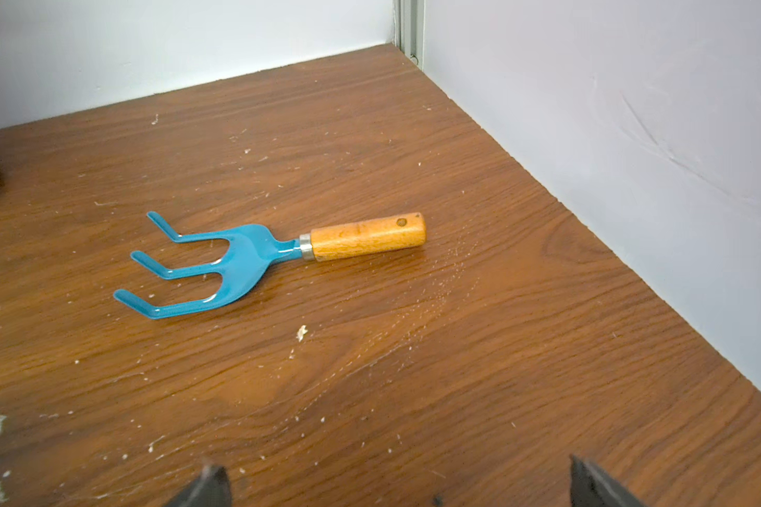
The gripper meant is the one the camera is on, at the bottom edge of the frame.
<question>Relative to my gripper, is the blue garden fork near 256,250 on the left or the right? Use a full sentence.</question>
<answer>To grasp the blue garden fork near 256,250, the jaws have to slide left.</answer>
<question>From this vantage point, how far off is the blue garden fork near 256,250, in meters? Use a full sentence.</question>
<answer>The camera sees the blue garden fork near 256,250 at a depth of 0.258 metres.</answer>
